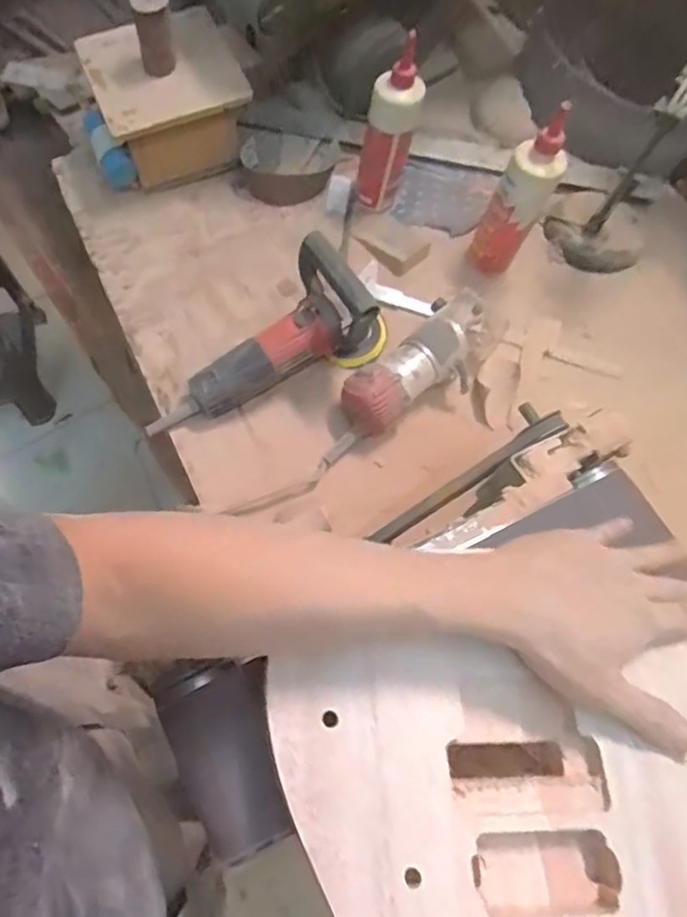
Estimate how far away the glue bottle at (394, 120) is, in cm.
86.3
